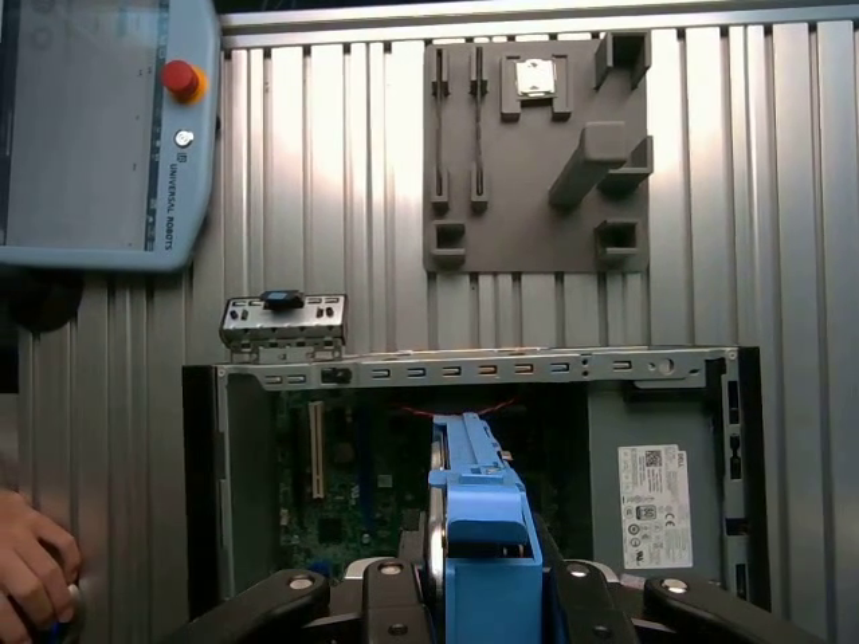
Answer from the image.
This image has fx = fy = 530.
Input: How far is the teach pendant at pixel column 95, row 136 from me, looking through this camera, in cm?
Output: 49.5 cm.
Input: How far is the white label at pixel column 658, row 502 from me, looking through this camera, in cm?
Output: 33.3 cm.
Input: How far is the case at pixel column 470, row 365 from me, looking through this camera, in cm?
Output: 32.7 cm.
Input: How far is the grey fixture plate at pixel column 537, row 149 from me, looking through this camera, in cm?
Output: 49.3 cm.
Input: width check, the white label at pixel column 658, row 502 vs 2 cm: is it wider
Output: Yes.
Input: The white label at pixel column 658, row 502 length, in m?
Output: 0.077 m.
